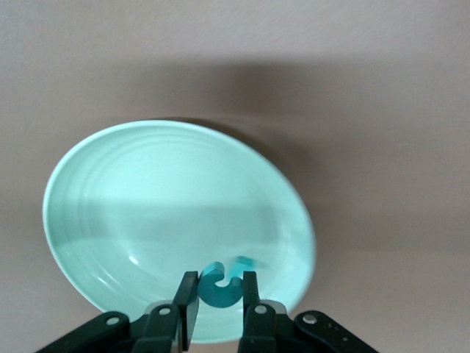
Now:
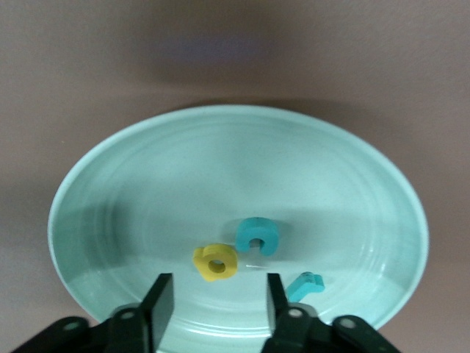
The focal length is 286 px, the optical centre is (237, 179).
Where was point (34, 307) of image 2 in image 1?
[37, 288]
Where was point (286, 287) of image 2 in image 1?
[227, 269]
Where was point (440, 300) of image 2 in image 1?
[360, 285]
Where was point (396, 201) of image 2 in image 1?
[283, 189]
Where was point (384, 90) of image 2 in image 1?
[264, 111]
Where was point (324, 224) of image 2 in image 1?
[244, 212]
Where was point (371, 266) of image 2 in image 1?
[286, 248]
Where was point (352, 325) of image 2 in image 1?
on the gripper
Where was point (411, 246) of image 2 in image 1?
[303, 226]
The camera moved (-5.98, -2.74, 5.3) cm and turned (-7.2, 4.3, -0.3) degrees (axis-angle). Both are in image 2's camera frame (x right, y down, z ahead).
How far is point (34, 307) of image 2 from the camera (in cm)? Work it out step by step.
Match in image 1: (37, 288)
Lens distortion: small
Corrected for the turn = (37, 288) rotated by (7.2, -4.3, 0.3) degrees = (12, 252)
Shift in y = 252 - 307 = -55 px
Pixels from centre = 252 - 179 = 73 px
Depth = (focal length · move down - pixels from centre · move ahead) / shift = (286 · (-2.74) - 73 · 5.3) / (-55) = (-783.64 - 386.9) / (-55) = -1170.54 / (-55) = 21.3 cm
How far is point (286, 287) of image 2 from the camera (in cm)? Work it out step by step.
Match in image 1: (227, 269)
Lens distortion: small
Corrected for the turn = (227, 269) rotated by (7.2, -4.3, 0.3) degrees = (206, 231)
Shift in x = 206 - 286 = -80 px
Pixels from centre = 206 - 237 = -31 px
Depth = (focal length · move right - pixels from centre · move ahead) / shift = (286 · (-5.98) - (-31) · 5.3) / (-80) = (-1710.28 - (-164.3)) / (-80) = -1545.98 / (-80) = 19.3 cm
